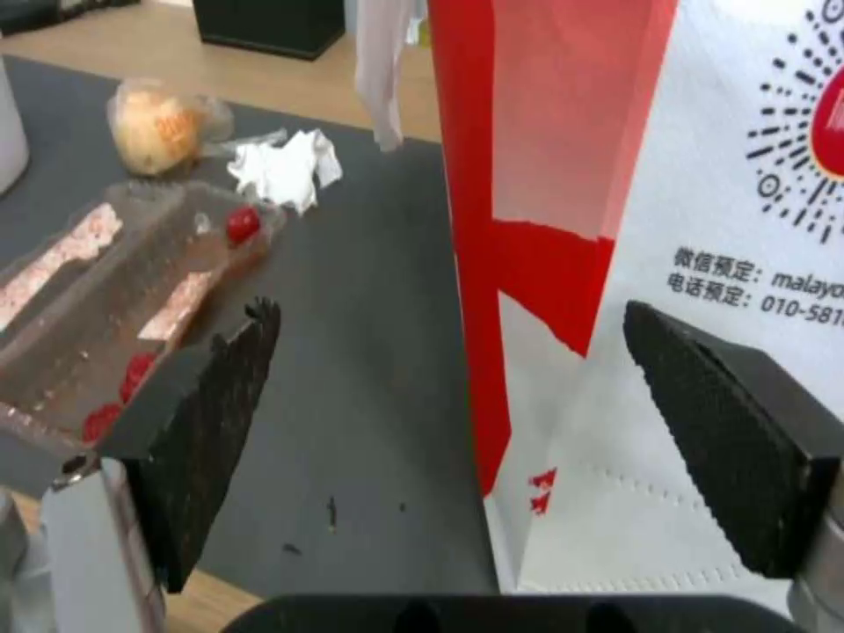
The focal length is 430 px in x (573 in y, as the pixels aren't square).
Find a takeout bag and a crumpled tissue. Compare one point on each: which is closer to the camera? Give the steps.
Takeout bag: at (669, 265), depth ≈ 12.1 cm
Crumpled tissue: at (284, 167), depth ≈ 42.3 cm
Compare the depths: 12.1 < 42.3
Answer: takeout bag
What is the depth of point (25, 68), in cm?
58.4
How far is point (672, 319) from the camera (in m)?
0.108
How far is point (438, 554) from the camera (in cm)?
25.0
